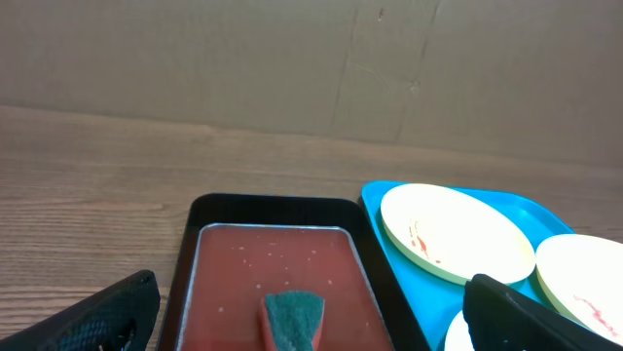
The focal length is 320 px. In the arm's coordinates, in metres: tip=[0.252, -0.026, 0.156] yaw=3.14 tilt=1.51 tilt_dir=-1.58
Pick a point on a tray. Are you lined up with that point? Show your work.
Tray: pixel (433, 295)
Spot straight below the gripper: below the image
Error right in the image ≈ 0.156 m
Error up in the image ≈ 0.153 m
Image right, in the arm's axes = (cos(yaw), sin(yaw)) = (cos(3.14), sin(3.14)) = (-1.000, 0.002)
Image up, in the arm's axes = (-sin(yaw), cos(yaw)) = (-0.002, -1.000)
Move = error right × image right + error up × image up = 0.156 × (-1.000, 0.002) + 0.153 × (-0.002, -1.000) = (-0.156, -0.153) m
Goal = tip + move = (0.252, -0.026) + (-0.156, -0.153) = (0.096, -0.179) m
Distance to move = √((-0.156)² + (-0.153)²) = 0.219 m
Lined up (within 0.02 m)? 0.219 ≥ 0.02, so no
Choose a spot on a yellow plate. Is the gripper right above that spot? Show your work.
Yellow plate: pixel (459, 239)
Spot straight below the gripper: below the image
Error right in the image ≈ 0.224 m
Error up in the image ≈ 0.248 m
Image right, in the arm's axes = (cos(yaw), sin(yaw)) = (cos(3.14), sin(3.14)) = (-1.000, 0.002)
Image up, in the arm's axes = (-sin(yaw), cos(yaw)) = (-0.002, -1.000)
Move = error right × image right + error up × image up = 0.224 × (-1.000, 0.002) + 0.248 × (-0.002, -1.000) = (-0.224, -0.248) m
Goal = tip + move = (0.252, -0.026) + (-0.224, -0.248) = (0.028, -0.274) m
Distance to move = √((-0.224)² + (-0.248)²) = 0.334 m
Lined up (within 0.02 m)? 0.334 ≥ 0.02, so no
